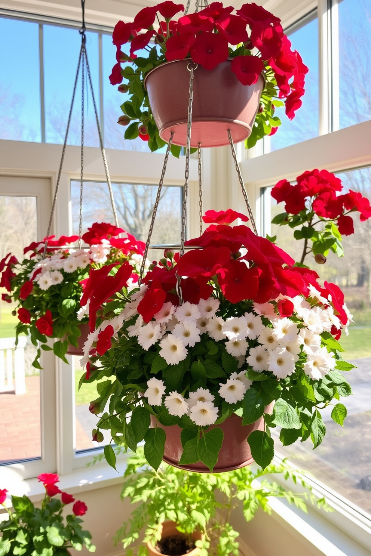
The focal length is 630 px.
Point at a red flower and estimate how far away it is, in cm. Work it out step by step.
Location: (209, 50)
Opposite edges: (192, 58), (227, 42)
Size in pixels = √((227 - 192)² + (58 - 42)²) = 38 px
Actual size ≈ 9.2 cm
Distance from the camera = focal length · actual size / size in pixels = 630 · 9.2 / 38 = 152.5 cm
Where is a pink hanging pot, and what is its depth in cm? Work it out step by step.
Location: (206, 105)
Opposite edges: (148, 93), (256, 113)
Size in pixels = √((256 - 148)² + (113 - 93)²) = 110 px
Actual size ≈ 28.1 cm
Distance from the camera = focal length · actual size / size in pixels = 630 · 28.1 / 110 = 160.9 cm
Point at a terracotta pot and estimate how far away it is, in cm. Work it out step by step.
Location: (229, 448)
Opposite edges: (165, 449), (263, 429)
Size in pixels = √((263 - 165)² + (449 - 429)²) = 100 px
Actual size ≈ 22.9 cm
Distance from the camera = focal length · actual size / size in pixels = 630 · 22.9 / 100 = 144.3 cm
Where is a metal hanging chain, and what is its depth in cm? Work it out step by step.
Location: (155, 210)
Opposite edges: (139, 286), (172, 131)
Size in pixels = √((172 - 139)² + (286 - 131)²) = 158 px
Actual size ≈ 40.6 cm
Distance from the camera = focal length · actual size / size in pixels = 630 · 40.6 / 158 = 161.9 cm
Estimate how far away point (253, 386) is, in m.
1.347
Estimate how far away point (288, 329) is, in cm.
137.1
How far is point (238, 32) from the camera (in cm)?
150.3
